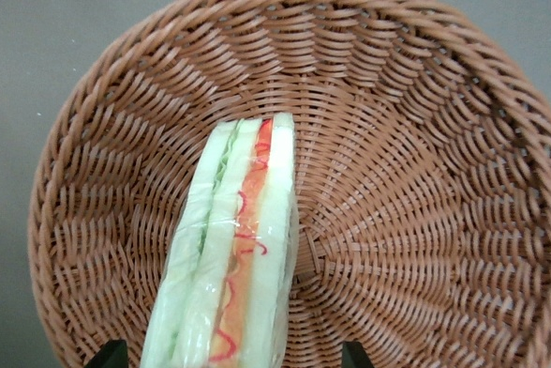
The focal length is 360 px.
Locate the sandwich with one point. Answer in JSON.
=> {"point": [230, 283]}
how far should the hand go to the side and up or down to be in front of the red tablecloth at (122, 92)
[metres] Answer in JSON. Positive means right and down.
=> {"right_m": null, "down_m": null}
Can you see the basket? Answer in JSON.
=> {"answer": true}
